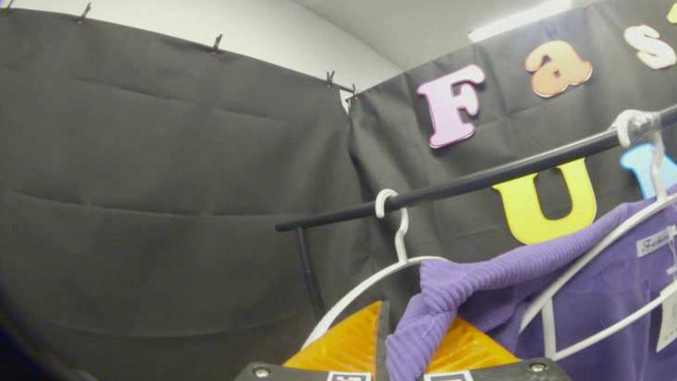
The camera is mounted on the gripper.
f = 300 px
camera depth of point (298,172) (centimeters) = 100.4
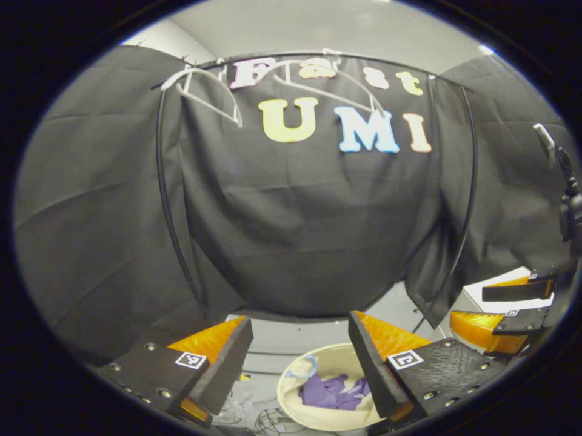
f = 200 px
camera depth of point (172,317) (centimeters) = 73.7
